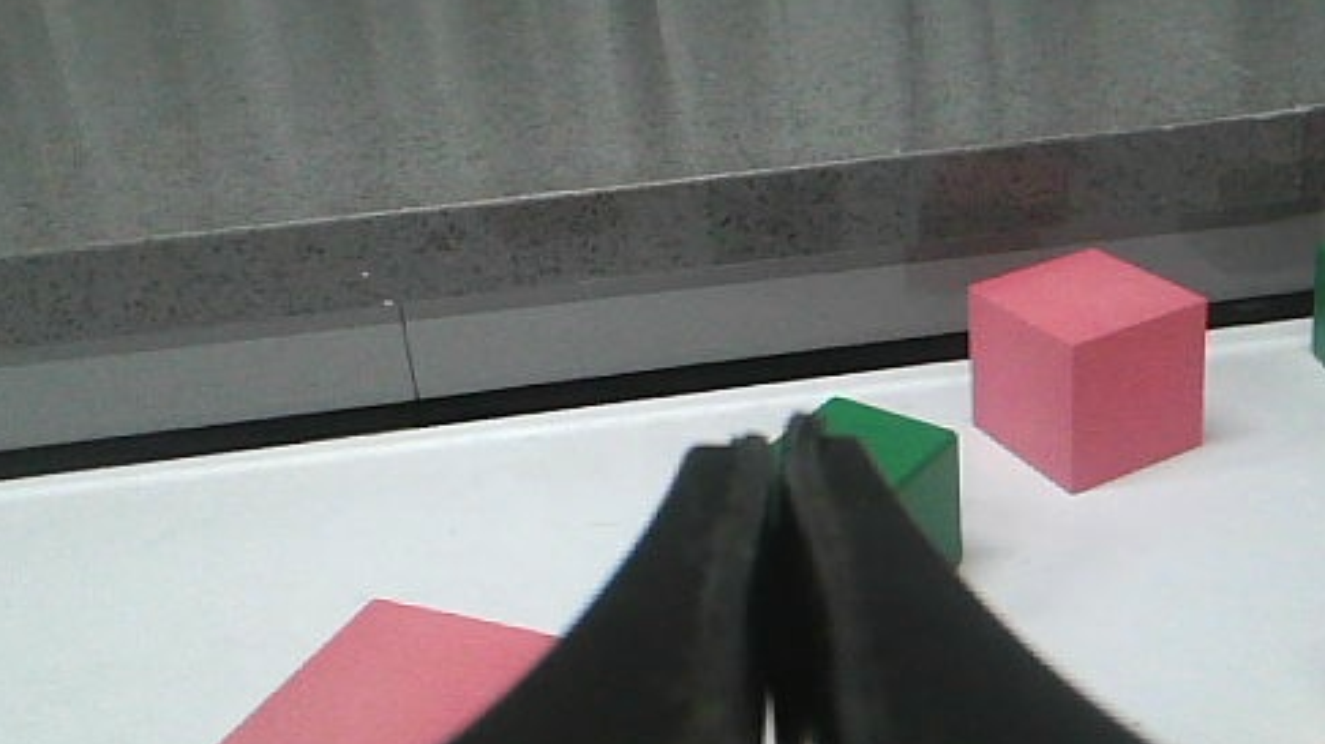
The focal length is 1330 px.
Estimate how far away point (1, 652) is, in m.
0.442
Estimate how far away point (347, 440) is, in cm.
55.3
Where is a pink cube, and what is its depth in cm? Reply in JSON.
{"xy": [1086, 344], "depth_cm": 45.3}
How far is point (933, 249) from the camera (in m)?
0.549
